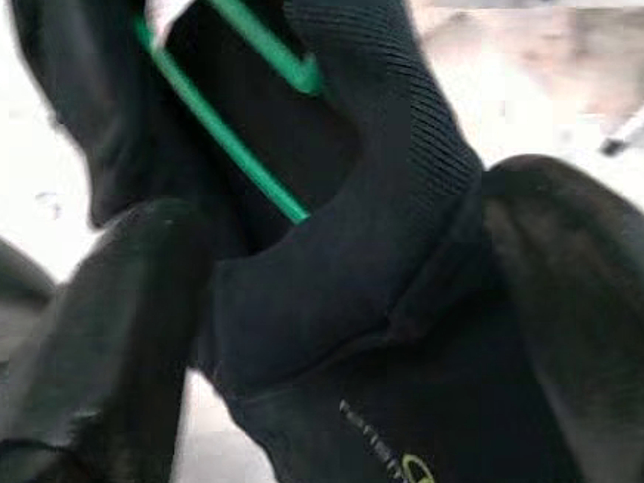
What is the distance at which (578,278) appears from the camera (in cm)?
7.5

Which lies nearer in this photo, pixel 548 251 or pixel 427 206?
pixel 548 251

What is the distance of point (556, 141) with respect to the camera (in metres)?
1.03

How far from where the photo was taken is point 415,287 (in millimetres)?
111

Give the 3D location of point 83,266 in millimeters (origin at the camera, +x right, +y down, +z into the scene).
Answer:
(-30, 3, 72)

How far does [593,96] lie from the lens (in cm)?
109.6

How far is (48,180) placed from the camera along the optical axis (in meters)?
0.92

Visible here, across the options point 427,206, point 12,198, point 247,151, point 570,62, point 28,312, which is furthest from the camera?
point 570,62

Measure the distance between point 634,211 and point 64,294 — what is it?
0.234 ft

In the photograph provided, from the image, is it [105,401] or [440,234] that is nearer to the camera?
[105,401]

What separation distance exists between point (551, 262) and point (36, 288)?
0.38 m

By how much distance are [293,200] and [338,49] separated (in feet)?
0.30

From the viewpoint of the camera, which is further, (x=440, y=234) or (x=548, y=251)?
(x=440, y=234)

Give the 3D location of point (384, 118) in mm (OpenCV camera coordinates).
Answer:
(11, -21, 103)

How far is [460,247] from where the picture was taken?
0.344 ft

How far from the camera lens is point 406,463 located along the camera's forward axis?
0.591 ft

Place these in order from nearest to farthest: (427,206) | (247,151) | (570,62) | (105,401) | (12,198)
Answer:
1. (105,401)
2. (427,206)
3. (247,151)
4. (12,198)
5. (570,62)

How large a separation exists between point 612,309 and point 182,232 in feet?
0.19

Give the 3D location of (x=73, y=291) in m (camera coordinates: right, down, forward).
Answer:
(-0.029, 0.006, 0.067)

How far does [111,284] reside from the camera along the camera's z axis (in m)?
0.07

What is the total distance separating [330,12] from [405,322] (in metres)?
0.06

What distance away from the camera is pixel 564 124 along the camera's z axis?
105.3cm
